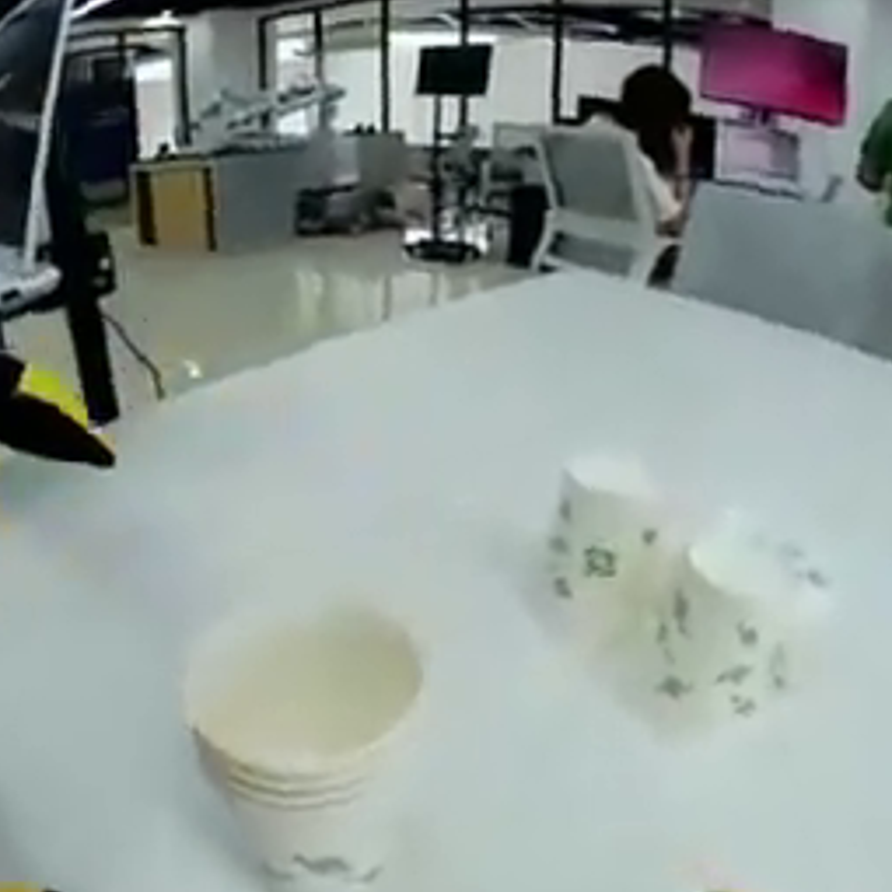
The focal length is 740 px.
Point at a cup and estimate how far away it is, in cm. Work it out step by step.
Position in the image: (302, 697)
Opposite edges: (304, 606), (304, 876)
Size in the image = 876 - 606 = 270 px
Physical size ~ 9.0 cm
Depth = focal length * physical size / size in the image = 740 * 9.0 / 270 = 24.7 cm
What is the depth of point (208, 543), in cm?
45.9
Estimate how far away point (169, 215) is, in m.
4.45
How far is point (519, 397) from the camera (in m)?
0.66
